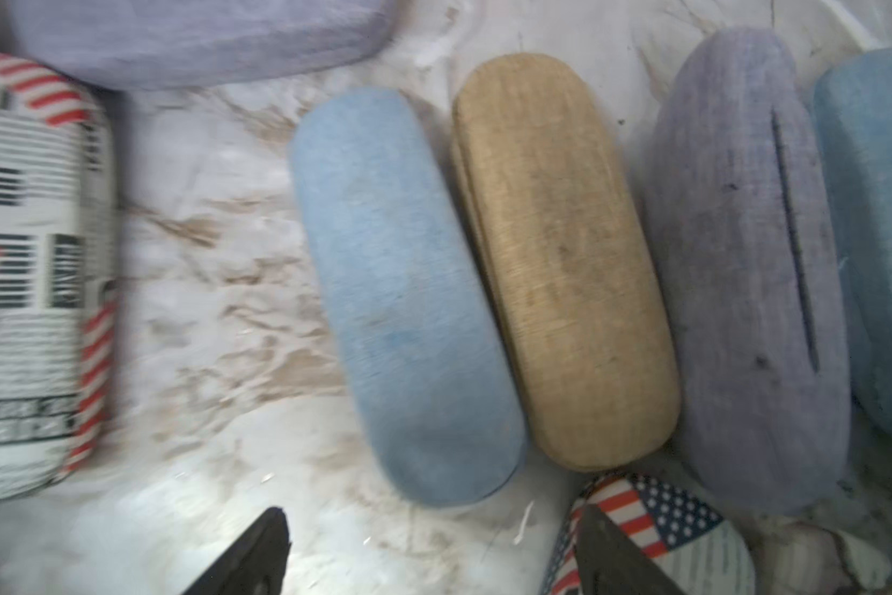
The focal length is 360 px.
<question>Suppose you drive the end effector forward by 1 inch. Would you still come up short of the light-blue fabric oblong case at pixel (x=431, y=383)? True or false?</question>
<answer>true</answer>
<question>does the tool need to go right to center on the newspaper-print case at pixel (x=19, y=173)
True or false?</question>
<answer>false</answer>
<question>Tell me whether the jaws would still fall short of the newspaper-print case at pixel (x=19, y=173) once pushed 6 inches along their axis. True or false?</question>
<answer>false</answer>
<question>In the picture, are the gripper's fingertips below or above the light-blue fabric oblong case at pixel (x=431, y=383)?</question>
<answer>below</answer>
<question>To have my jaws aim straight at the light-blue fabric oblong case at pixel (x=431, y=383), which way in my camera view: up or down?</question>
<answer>up</answer>
